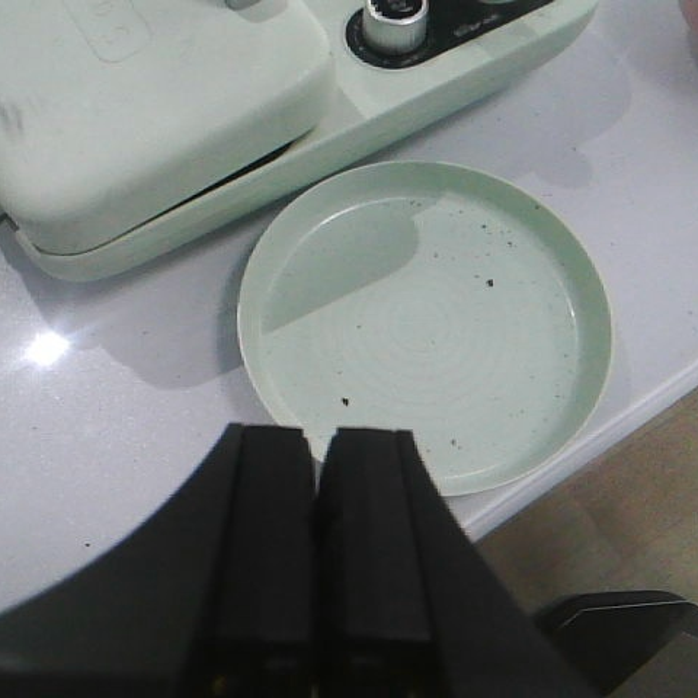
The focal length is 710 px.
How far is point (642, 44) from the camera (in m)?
0.467
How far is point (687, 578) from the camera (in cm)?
102.3
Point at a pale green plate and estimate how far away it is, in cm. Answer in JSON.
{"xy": [418, 297], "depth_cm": 38.3}
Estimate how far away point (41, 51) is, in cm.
32.4
